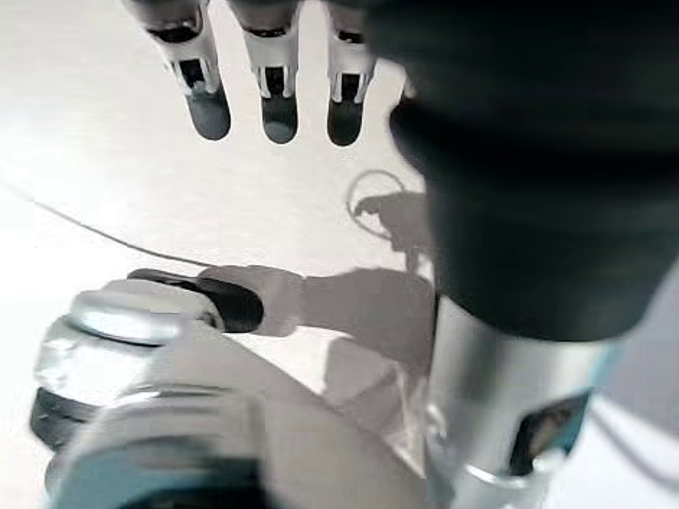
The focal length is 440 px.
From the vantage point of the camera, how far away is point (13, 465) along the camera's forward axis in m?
0.55

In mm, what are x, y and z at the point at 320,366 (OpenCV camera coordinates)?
(-31, 179, 701)

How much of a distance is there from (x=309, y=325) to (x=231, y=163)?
0.925ft

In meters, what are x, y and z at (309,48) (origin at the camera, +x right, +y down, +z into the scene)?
(-0.052, -0.342, 0.738)

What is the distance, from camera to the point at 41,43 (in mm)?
588

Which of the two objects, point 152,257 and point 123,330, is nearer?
point 123,330

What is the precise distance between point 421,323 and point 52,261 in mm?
568

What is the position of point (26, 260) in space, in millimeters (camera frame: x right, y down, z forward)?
(-419, 7, 564)

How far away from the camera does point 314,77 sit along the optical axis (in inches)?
29.00

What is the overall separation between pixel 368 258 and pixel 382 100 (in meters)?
0.28

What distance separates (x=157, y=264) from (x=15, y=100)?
286 millimetres

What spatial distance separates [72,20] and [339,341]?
61.2 centimetres

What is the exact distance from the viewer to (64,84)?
594 mm

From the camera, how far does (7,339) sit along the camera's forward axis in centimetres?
55.0

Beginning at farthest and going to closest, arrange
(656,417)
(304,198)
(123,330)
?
(304,198), (656,417), (123,330)

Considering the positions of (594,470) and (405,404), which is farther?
(405,404)

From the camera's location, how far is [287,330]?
687mm

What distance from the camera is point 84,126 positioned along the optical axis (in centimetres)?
60.0

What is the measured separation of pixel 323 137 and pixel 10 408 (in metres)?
0.59

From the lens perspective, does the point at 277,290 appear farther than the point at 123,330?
Yes

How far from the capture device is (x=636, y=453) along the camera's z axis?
50.5 cm

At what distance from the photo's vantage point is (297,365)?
68.9 cm

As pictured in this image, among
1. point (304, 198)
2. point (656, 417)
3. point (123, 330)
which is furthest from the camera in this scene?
point (304, 198)
